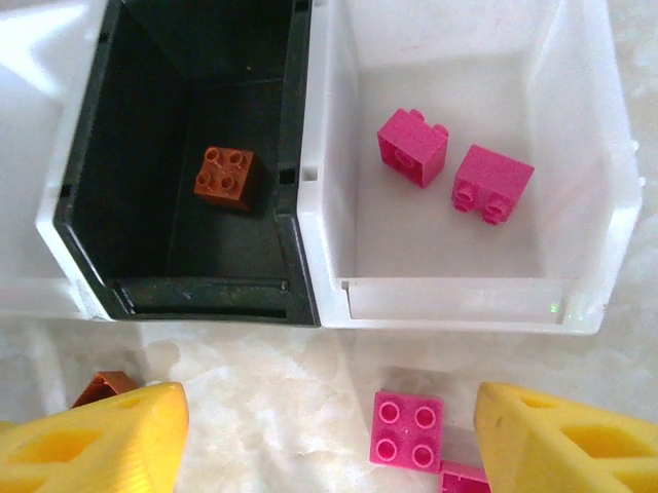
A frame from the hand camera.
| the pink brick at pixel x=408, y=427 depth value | 18.3 cm. |
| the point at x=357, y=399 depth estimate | 21.2 cm. |
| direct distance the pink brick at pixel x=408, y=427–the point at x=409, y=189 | 12.7 cm. |
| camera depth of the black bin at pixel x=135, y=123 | 23.0 cm. |
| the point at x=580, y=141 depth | 16.0 cm. |
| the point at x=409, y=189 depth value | 23.4 cm. |
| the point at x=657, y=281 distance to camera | 19.4 cm. |
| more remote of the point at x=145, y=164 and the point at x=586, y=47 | The point at x=145, y=164. |
